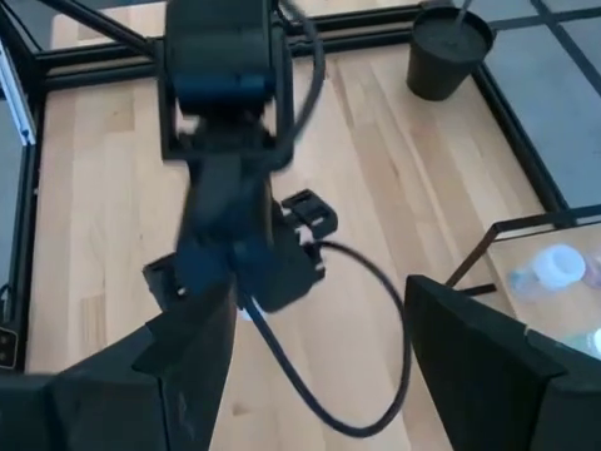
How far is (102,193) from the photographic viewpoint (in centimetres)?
57.3

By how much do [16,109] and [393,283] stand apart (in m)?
0.61

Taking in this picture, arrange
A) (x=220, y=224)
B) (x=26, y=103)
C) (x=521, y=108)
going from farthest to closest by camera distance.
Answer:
1. (x=521, y=108)
2. (x=26, y=103)
3. (x=220, y=224)

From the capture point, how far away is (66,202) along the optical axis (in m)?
0.56

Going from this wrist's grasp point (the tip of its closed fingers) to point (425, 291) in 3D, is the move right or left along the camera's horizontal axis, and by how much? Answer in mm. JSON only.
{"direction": "right", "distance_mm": 23}

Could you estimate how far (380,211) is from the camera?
1.912 ft

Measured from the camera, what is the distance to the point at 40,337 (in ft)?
1.58

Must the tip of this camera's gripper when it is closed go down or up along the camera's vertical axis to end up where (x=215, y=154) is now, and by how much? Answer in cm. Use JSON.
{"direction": "up", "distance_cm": 5.9}

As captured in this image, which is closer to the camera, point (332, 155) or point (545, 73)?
point (332, 155)

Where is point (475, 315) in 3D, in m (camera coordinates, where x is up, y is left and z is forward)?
(-0.018, -0.035, 0.083)

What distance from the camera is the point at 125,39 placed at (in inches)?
24.13

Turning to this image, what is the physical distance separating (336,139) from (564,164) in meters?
1.51

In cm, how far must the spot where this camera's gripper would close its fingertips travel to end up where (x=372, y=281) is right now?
43.9

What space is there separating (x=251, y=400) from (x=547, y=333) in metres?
0.31

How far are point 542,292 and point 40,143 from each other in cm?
69.8

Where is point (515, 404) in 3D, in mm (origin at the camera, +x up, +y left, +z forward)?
(-28, -34, 65)

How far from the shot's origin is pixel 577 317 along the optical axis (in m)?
0.38

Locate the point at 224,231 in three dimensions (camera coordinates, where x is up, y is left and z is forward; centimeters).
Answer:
(-0.3, 4.2, 22.2)

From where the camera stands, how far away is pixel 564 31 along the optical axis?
210.8 cm

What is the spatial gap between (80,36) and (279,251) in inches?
26.01

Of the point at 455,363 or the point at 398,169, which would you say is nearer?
the point at 455,363

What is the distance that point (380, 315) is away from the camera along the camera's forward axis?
20.34 inches

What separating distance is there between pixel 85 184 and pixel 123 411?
0.61 m

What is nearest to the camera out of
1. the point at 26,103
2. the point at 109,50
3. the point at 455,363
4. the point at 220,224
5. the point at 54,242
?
the point at 455,363

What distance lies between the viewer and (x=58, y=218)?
55.3cm

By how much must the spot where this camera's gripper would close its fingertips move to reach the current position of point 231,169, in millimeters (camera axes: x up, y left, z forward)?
(49, 45, 116)
